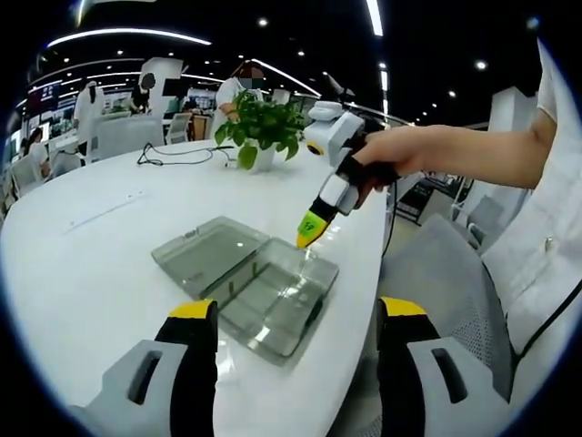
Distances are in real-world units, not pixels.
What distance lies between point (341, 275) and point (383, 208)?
463 mm

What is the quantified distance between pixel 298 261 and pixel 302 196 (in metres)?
0.339

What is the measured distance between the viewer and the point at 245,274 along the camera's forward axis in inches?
10.18

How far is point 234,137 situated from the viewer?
2.027 ft

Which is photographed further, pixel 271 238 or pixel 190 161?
pixel 190 161

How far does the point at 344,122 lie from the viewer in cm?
21.6

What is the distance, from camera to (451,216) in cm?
179.5

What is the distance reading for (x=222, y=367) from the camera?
14.8 centimetres

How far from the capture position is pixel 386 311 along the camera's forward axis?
8.7cm

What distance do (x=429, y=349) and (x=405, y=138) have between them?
21.5 cm

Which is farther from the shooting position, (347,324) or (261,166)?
(261,166)

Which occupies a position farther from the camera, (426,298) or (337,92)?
(337,92)

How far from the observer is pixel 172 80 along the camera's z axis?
2.246 meters

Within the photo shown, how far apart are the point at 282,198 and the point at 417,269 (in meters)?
0.409

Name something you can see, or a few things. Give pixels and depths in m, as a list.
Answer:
- box (205, 252): 0.268 m

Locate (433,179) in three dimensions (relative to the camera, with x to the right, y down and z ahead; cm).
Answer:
(225.9, -61.8, 249.8)

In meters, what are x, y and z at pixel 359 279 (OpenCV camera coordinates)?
(0.118, 0.112, 0.324)

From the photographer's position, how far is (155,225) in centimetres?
31.6
